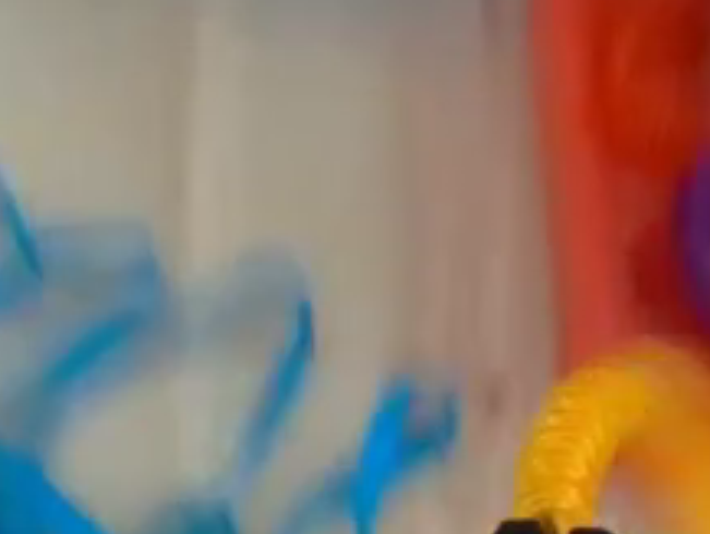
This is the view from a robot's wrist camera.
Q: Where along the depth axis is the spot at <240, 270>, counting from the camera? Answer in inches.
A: 9.3 inches
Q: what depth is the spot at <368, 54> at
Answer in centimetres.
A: 25.8 centimetres
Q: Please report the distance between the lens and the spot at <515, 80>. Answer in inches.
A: 10.2 inches
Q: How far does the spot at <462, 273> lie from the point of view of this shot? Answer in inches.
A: 9.4 inches
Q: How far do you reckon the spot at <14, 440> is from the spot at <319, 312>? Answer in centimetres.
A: 6.8 centimetres
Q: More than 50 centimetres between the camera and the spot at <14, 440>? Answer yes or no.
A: No
